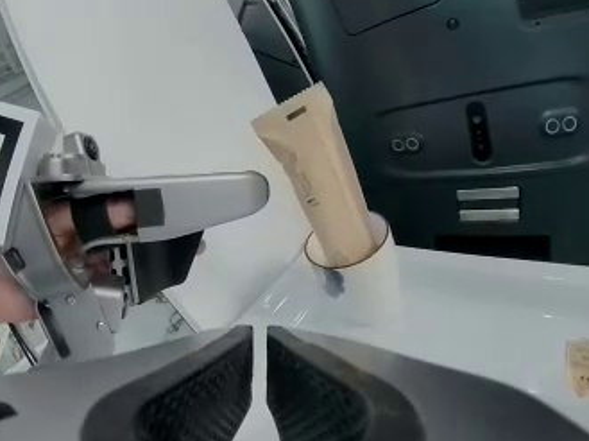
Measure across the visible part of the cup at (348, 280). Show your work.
Physical size ≈ 6.8 cm
Edge pixels: (322, 289), (397, 264)
Apparent size = √((397 − 322)² + (289 − 264)²) = 79 px
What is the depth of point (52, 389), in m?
0.05
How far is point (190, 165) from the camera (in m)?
0.28
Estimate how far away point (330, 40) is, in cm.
41.3
